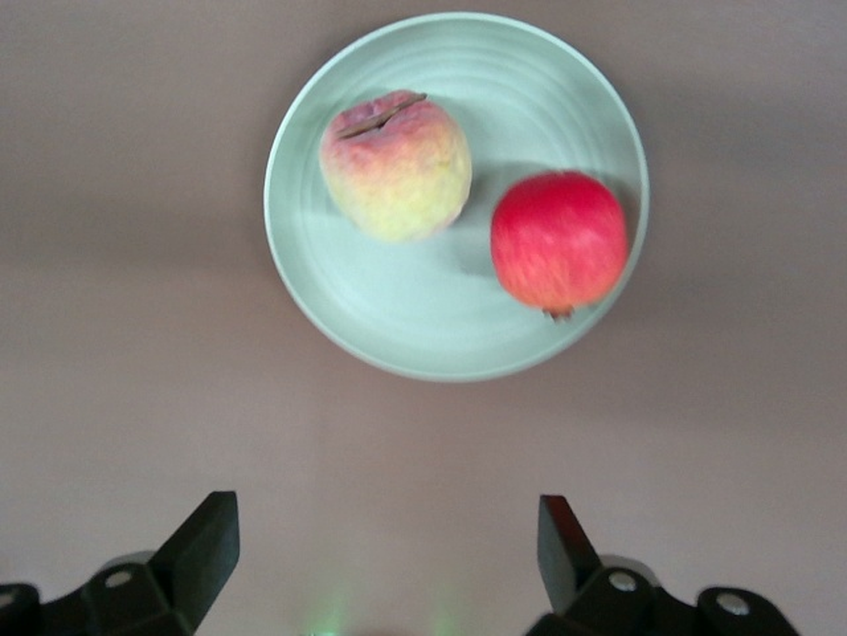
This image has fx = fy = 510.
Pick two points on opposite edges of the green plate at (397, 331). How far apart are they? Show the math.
True span ~ 22.6 cm
Opposite edges: (264, 196), (649, 196)
Span in pixels = 649 - 264 = 385 px
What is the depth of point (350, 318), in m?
0.352
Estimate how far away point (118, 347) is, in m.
0.384
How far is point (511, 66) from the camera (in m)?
0.273
